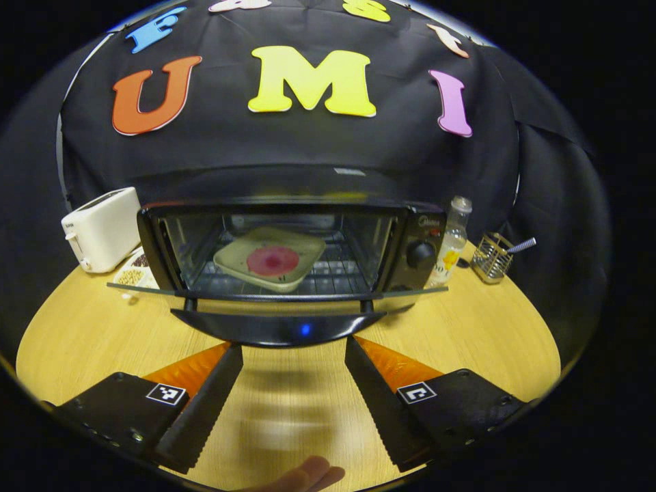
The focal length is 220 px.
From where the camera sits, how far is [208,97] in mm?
372

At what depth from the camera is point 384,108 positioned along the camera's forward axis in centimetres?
48.1

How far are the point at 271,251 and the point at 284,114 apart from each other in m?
0.402

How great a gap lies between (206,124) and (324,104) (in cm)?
30.6

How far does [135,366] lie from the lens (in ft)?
0.521

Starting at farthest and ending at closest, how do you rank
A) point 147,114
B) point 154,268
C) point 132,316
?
point 147,114 > point 132,316 > point 154,268

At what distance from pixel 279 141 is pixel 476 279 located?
0.595 meters

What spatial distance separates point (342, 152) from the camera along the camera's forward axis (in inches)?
20.55

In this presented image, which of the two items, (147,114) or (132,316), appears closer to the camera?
(132,316)

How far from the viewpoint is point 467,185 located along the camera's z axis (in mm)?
610

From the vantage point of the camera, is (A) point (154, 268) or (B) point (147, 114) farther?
(B) point (147, 114)

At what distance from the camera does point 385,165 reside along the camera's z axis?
1.830 feet

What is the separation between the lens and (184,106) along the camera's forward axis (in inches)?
14.26

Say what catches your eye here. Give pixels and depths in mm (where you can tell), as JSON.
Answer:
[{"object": "small clear bottle", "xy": [454, 240]}, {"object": "wire holder", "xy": [492, 257]}, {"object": "white toaster", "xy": [100, 229]}, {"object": "cream tray", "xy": [244, 263], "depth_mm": 295}, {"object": "black electric oven", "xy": [416, 236], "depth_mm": 214}, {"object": "wooden table", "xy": [476, 342]}]

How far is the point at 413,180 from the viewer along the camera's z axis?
58.9 centimetres

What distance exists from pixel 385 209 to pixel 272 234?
231mm

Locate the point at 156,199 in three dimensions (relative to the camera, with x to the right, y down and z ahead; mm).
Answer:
(-475, -156, 461)

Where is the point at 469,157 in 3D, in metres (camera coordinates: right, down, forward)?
(0.483, -0.328, 0.559)
